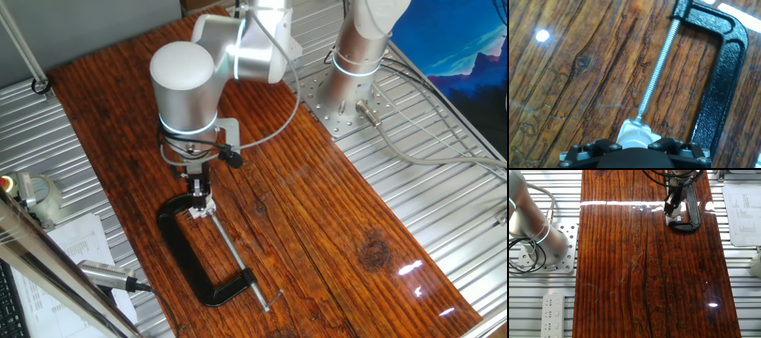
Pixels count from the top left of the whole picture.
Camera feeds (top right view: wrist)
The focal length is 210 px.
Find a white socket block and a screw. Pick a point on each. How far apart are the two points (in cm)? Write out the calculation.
White socket block: pixel (635, 135), depth ≈ 22.1 cm
Screw: pixel (657, 65), depth ≈ 32.7 cm
Difference in the image plane ≈ 8.8 cm
Depth difference = 32.7 − 22.1 = 10.6 cm
Distance = √(difference in the image plane² + depth difference²) = √(8.8² + 10.6²) = 13.8 cm
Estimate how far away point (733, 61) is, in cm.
33.7
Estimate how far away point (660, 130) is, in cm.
34.2
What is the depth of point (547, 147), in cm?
34.0
